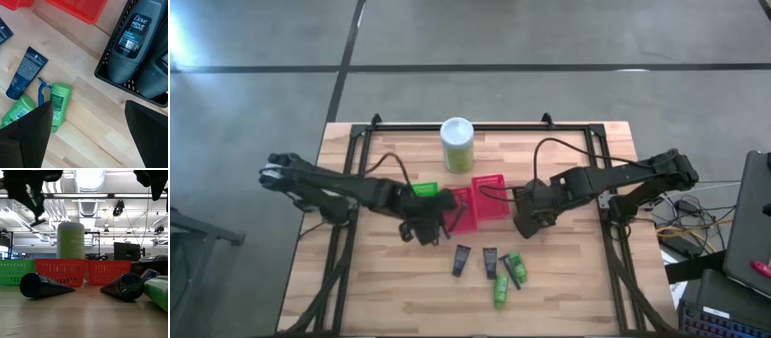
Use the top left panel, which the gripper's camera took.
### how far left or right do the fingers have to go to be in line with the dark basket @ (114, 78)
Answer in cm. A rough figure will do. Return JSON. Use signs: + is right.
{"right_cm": 4}

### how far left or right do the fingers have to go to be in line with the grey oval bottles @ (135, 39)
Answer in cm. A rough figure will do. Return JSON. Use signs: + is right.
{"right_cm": 6}

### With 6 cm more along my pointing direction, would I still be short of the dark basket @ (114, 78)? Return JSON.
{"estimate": true}

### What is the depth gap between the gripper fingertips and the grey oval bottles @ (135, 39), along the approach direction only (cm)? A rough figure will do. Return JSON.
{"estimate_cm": 9}

